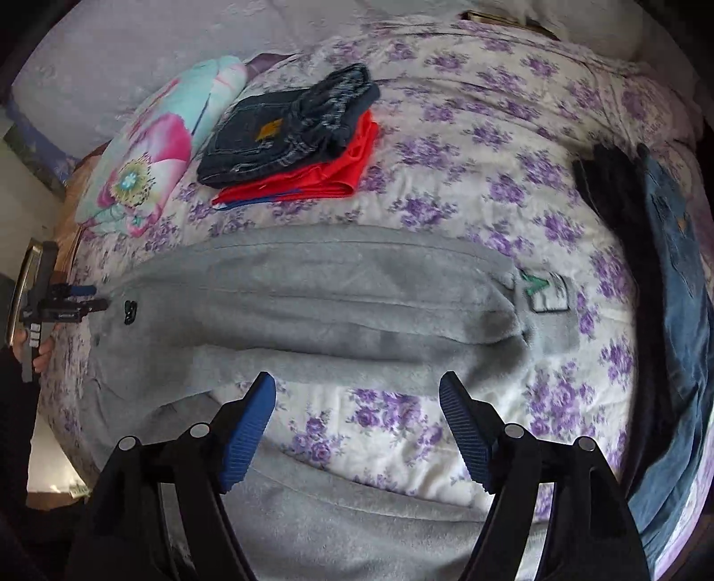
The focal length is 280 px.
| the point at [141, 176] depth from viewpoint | 12 inches |
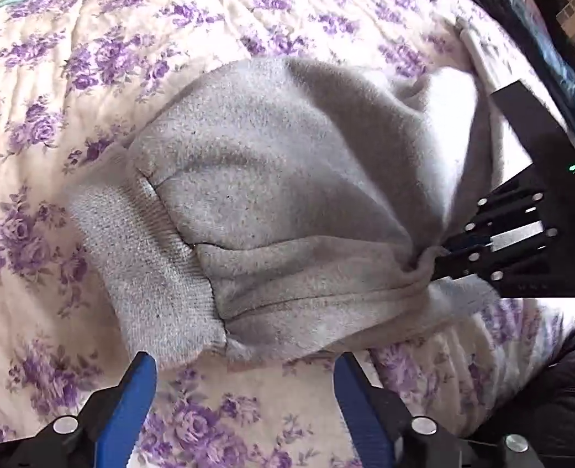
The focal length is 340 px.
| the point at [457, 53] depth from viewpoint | 15 inches |
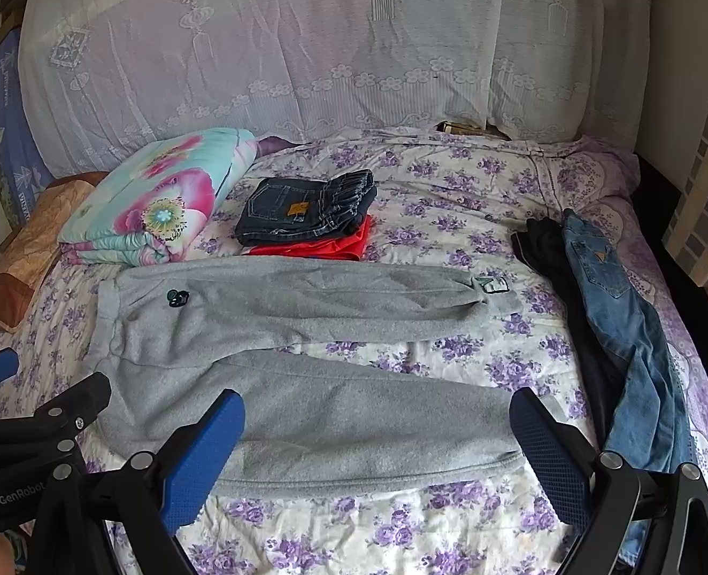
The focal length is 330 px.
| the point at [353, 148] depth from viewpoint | 28 inches |
